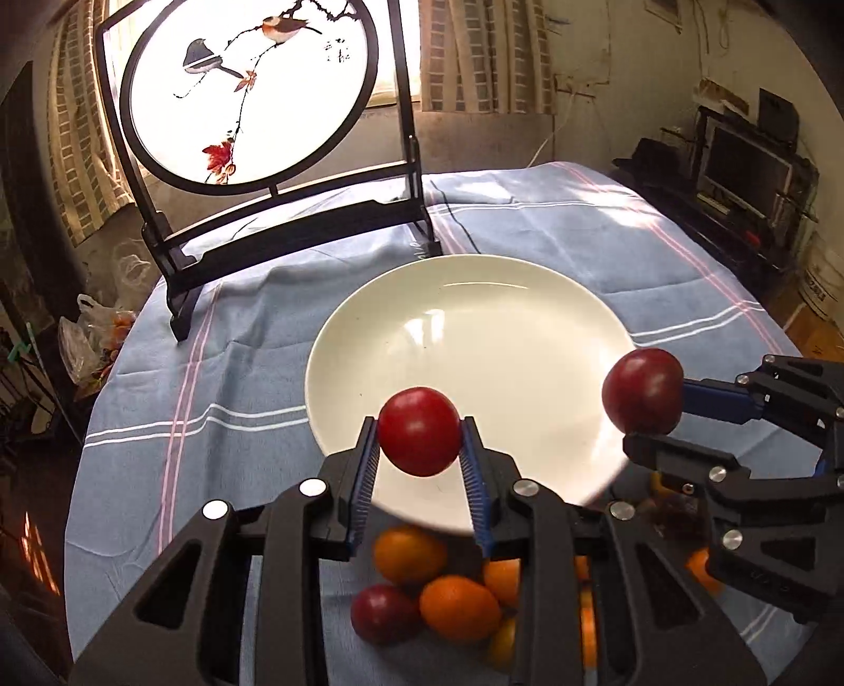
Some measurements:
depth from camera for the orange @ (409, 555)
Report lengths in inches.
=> 5.7 in
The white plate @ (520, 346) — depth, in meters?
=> 0.267 m
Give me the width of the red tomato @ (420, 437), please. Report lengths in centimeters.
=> 2.9 cm
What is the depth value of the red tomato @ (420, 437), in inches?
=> 4.1 in
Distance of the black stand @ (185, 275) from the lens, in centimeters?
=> 35.3 cm
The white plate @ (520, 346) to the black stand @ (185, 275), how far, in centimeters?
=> 42.3 cm
